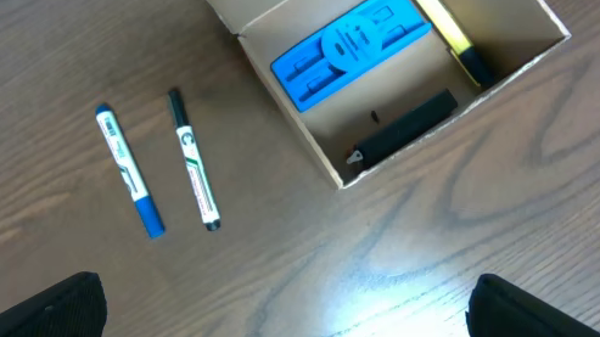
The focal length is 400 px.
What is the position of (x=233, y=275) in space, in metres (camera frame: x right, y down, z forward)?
(-0.063, 0.099, 0.368)

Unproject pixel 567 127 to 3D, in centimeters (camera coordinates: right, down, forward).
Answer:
(24.2, -3.8, 36.5)

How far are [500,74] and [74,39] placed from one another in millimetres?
420

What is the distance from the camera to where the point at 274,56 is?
0.357m

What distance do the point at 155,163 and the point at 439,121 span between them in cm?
26.4

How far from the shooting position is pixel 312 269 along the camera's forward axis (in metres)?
0.365

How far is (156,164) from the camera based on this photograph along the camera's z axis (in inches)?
14.96

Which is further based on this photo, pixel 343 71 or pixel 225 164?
pixel 225 164

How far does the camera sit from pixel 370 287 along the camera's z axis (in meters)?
0.362

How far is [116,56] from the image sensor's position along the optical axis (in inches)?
15.41

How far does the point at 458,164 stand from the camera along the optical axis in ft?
1.203

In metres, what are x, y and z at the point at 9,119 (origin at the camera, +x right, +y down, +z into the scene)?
(-0.301, -0.050, 0.392)

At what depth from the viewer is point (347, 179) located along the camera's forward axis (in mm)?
369

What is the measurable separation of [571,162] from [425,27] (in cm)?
17.8

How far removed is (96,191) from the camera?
0.381 metres

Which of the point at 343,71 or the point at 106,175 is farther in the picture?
the point at 106,175

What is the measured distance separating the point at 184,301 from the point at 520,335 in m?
0.340

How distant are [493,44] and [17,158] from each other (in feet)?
1.536

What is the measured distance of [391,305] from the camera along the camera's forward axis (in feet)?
1.180

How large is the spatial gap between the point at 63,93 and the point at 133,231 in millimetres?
161
